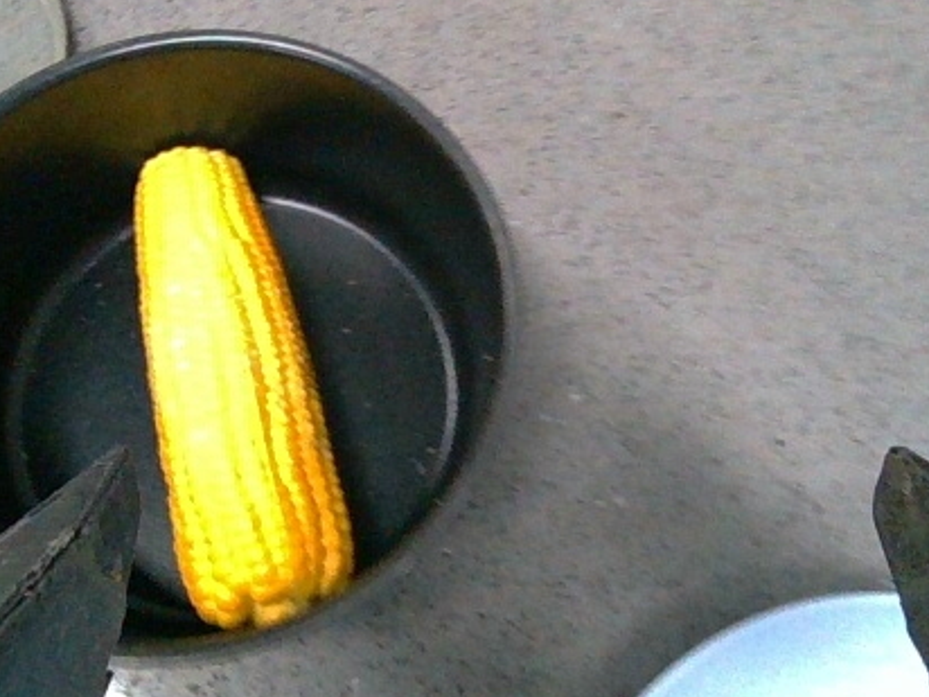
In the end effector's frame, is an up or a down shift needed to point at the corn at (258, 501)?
down
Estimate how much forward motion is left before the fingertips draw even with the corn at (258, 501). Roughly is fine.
0.10 m
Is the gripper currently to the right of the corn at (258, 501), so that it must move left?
yes
